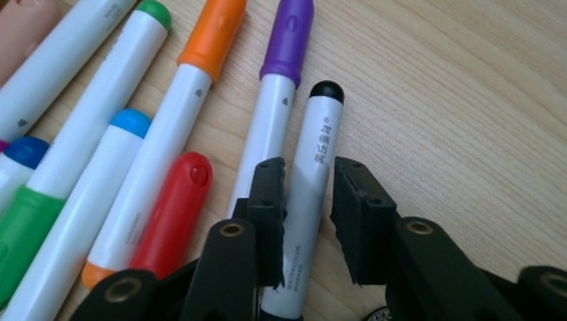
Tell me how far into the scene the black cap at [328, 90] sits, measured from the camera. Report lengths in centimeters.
10.9 cm.
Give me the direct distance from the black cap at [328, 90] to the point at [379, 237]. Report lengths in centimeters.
5.9 cm.
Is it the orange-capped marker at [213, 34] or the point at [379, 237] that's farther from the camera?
The orange-capped marker at [213, 34].
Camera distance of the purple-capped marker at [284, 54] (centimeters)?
11.6 cm.
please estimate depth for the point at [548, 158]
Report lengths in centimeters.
12.6 cm.
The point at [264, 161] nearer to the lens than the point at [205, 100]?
Yes.
